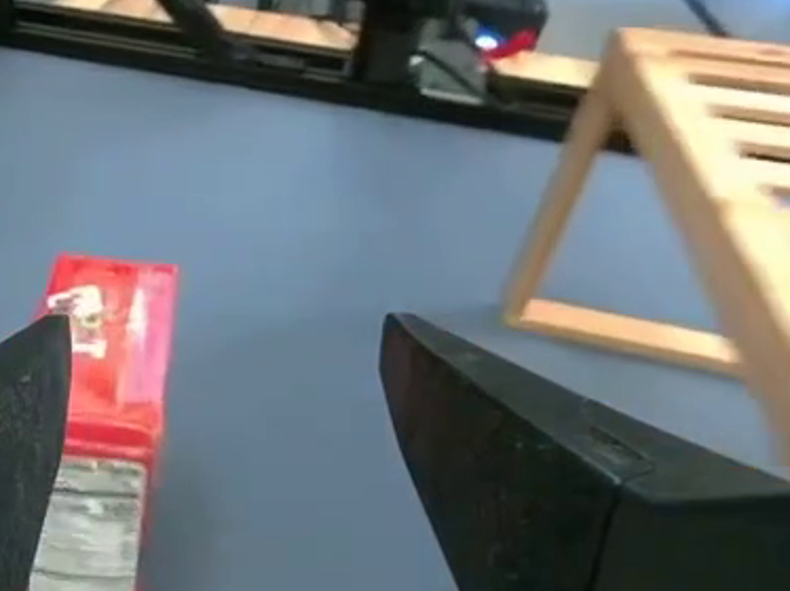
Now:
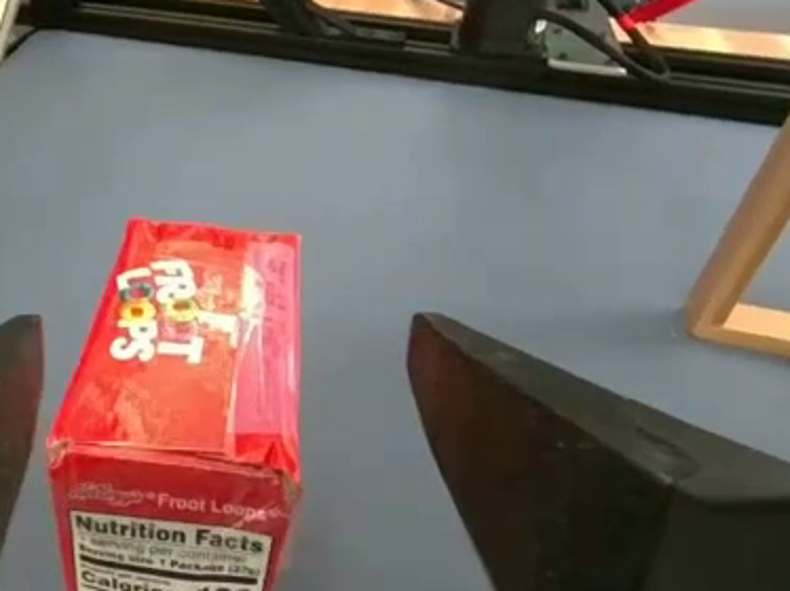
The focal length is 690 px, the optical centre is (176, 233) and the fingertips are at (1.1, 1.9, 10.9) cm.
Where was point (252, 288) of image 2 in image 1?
[139, 305]
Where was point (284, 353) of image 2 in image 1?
[157, 349]
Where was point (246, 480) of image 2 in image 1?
[129, 430]
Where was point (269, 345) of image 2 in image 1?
[147, 344]
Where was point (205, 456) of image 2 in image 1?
[104, 416]
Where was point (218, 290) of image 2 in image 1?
[116, 307]
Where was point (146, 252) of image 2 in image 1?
[68, 280]
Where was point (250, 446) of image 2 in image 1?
[132, 409]
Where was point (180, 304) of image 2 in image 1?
[90, 317]
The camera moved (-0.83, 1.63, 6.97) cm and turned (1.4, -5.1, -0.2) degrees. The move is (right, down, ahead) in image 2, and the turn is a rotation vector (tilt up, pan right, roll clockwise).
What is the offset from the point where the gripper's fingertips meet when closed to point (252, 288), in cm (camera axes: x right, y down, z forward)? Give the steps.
In image 1: (139, 305)
Lens distortion: small
Without the rotation = (139, 305) rotated by (-1.4, 5.1, 0.2) degrees = (200, 322)
Parallax in x = 200 − 252 = -52 px
Pixels from centre = 200 − 176 = 24 px
Depth = (focal length × move right − pixels from centre × move ahead) ÷ parallax = (690 × (-0.83) − 24 × 6.97) ÷ (-52) = (-572.7 − 167.28) ÷ (-52) = -739.98 ÷ (-52) = 14.2 cm
Right of the camera = (x − centre x) × depth ÷ focal length = (252 − 176) × 14.2 ÷ 690 = 1.6 cm
Down from the camera = (y − centre y) × depth ÷ focal length = (288 − 233) × 14.2 ÷ 690 = 1.1 cm
From the fingertips = (right, down, depth) − fingertips = (1.6, 1.1, 14.2) − (1.1, 1.9, 10.9) = (0.5, -0.8, 3.3) cm
Would closing now pinch that exact spot? no
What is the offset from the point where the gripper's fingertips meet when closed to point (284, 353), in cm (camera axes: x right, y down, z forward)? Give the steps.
In image 1: (157, 349)
Lens distortion: small
Without the rotation = (157, 349) rotated by (-1.4, 5.1, 0.2) degrees = (218, 367)
Parallax in x = 218 − 284 = -66 px
Pixels from centre = 218 − 176 = 42 px
Depth = (focal length × move right − pixels from centre × move ahead) ÷ parallax = (690 × (-0.83) − 42 × 6.97) ÷ (-66) = (-572.7 − 292.74) ÷ (-66) = -865.44 ÷ (-66) = 13.1 cm
Right of the camera = (x − centre x) × depth ÷ focal length = (284 − 176) × 13.1 ÷ 690 = 2.1 cm
Down from the camera = (y − centre y) × depth ÷ focal length = (353 − 233) × 13.1 ÷ 690 = 2.3 cm
From the fingertips = (right, down, depth) − fingertips = (2.1, 2.3, 13.1) − (1.1, 1.9, 10.9) = (1.0, 0.4, 2.2) cm
Would closing now pinch that exact spot? no
